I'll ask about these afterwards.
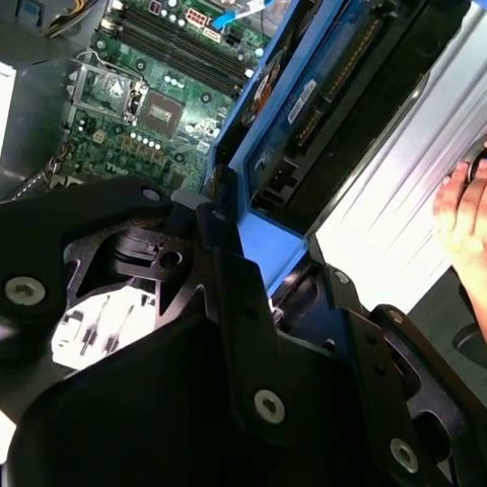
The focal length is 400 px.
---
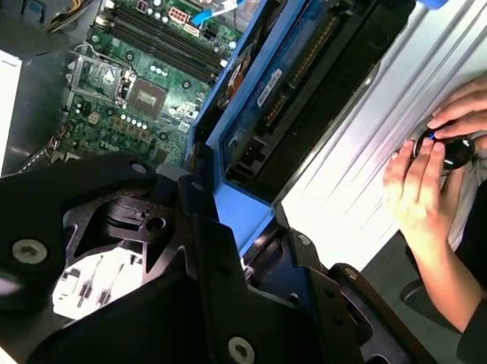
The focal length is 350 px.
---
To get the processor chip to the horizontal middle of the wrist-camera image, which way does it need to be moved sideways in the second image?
right
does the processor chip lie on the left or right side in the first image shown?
left
